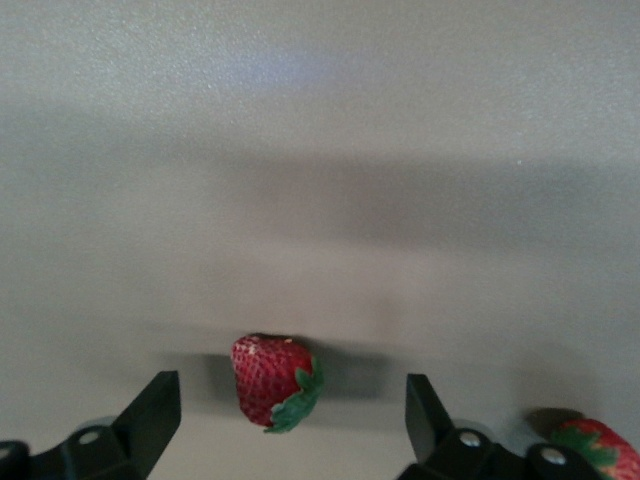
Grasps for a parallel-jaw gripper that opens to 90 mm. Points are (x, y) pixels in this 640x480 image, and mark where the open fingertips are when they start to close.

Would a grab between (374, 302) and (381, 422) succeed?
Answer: No

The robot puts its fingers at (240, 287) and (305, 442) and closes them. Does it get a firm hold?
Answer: Yes

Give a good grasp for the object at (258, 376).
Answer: [[270, 290], [287, 442]]

